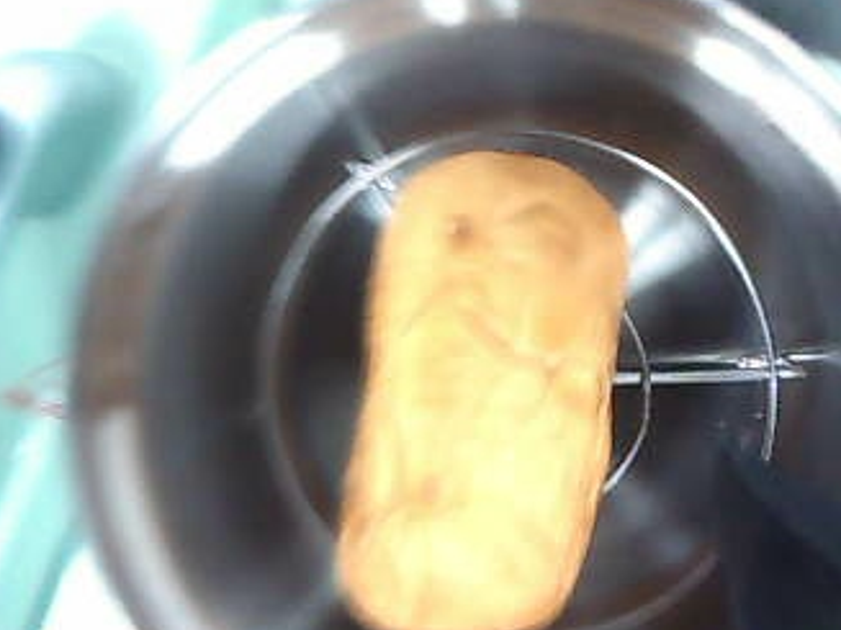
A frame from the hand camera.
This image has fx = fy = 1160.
The sideways correction needed to align the end effector with the potato at (500,276) is 2.9 cm right.
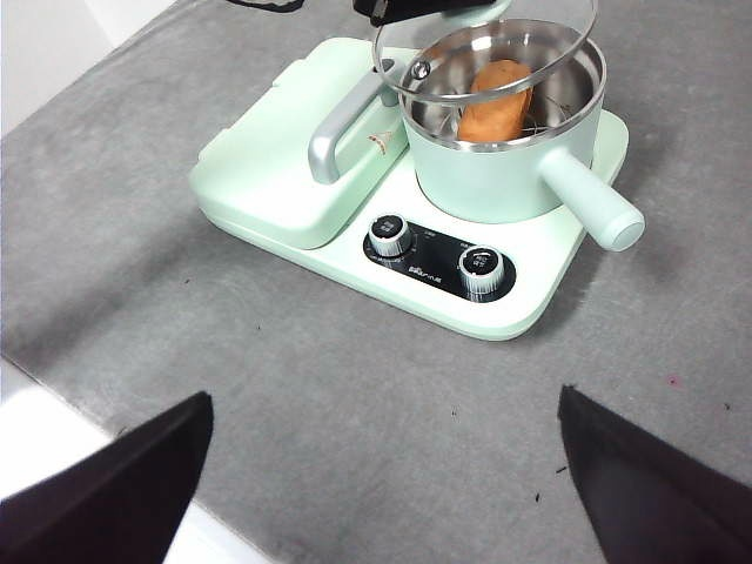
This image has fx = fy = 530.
The sideways correction needed to align the end effector with the lid at (538,34) is 12.1 cm right.
